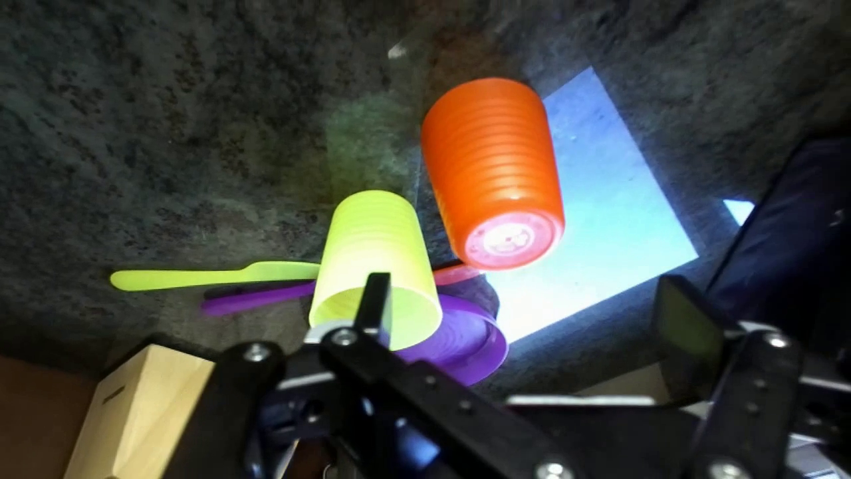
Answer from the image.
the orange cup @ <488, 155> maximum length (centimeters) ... 10.2
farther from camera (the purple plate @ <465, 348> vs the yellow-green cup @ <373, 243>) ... purple plate
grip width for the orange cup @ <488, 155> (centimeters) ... 6.4
